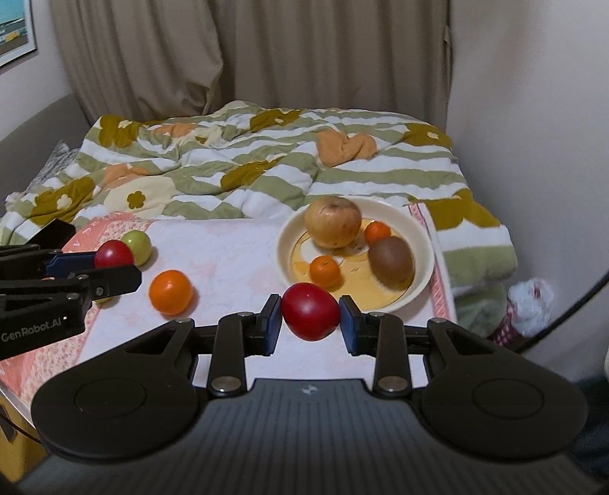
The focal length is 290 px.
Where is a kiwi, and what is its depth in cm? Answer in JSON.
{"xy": [390, 256], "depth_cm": 32.4}
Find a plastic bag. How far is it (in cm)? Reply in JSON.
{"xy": [531, 298], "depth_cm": 56.5}
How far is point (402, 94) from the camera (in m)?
1.33
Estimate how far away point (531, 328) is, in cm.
53.3
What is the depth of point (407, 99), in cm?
133.5
